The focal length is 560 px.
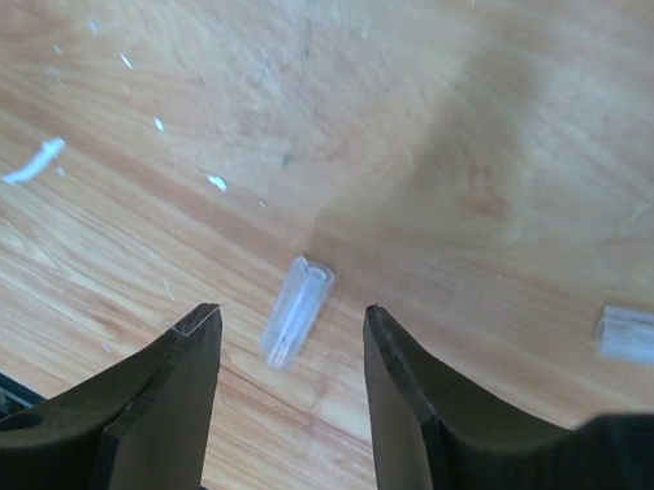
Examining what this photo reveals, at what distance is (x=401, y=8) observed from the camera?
5.74 inches

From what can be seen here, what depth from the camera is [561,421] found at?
183 millimetres

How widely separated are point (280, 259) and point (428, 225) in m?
0.050

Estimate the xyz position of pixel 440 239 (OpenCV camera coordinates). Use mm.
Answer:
(34, -2, 169)

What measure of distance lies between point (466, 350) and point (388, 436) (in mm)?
86

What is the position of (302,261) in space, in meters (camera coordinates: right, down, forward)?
(-0.008, 0.006, 0.184)

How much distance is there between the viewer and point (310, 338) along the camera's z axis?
196 millimetres

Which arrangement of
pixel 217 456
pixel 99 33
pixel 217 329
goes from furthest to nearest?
pixel 217 456 → pixel 99 33 → pixel 217 329

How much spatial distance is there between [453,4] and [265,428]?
0.163 metres

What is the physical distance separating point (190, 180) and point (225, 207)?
0.015 m

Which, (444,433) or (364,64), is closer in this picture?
(444,433)

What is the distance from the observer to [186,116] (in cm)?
17.4

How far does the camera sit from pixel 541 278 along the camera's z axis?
0.543 feet

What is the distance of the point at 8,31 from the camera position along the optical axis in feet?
0.583

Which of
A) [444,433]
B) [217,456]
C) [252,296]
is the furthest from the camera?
[217,456]

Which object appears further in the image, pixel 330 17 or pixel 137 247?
pixel 137 247

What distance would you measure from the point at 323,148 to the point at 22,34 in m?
0.105

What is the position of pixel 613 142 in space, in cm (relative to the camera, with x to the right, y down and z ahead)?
(7.4, -2.7, 14.6)

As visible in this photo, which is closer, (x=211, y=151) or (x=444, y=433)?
(x=444, y=433)

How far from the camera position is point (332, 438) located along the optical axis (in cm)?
21.2

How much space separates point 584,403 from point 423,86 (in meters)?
0.112

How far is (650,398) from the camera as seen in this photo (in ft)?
0.564

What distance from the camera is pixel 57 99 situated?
18.3cm
